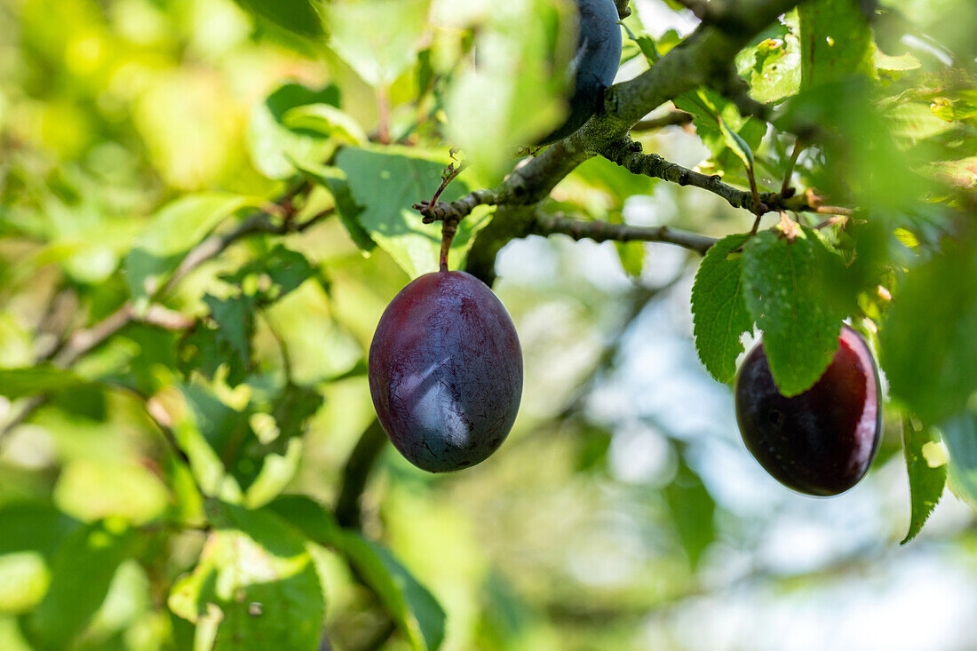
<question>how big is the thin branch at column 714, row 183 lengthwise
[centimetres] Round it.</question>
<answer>6</answer>
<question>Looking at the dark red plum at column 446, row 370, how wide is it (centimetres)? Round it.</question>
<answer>4</answer>
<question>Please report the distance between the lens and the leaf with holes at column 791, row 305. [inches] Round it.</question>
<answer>9</answer>
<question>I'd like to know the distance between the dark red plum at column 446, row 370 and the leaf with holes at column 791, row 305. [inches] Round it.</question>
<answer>3</answer>
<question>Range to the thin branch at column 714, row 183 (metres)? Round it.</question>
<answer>0.23</answer>
